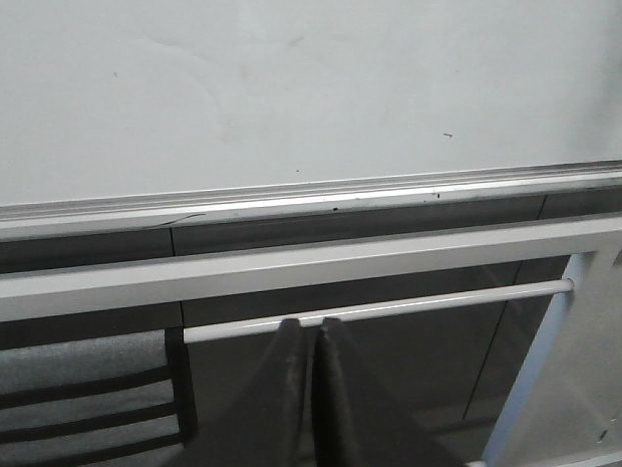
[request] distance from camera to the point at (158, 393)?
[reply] It's about 348 mm away.
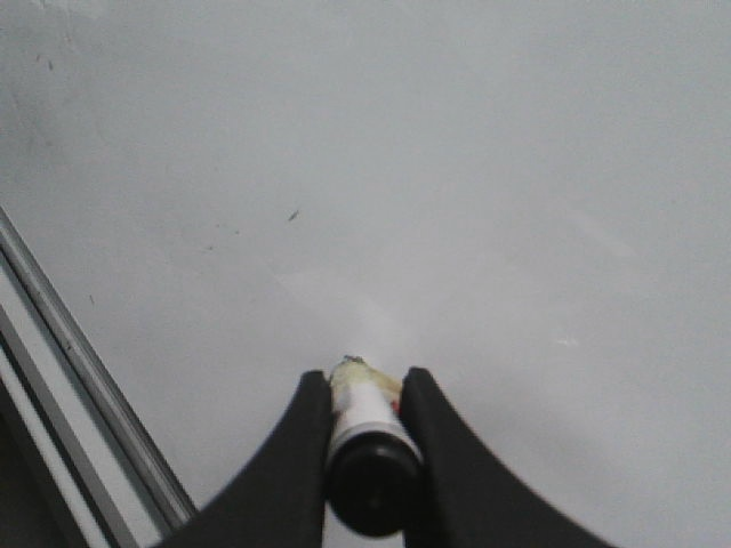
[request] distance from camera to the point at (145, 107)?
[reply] It's about 255 mm away.
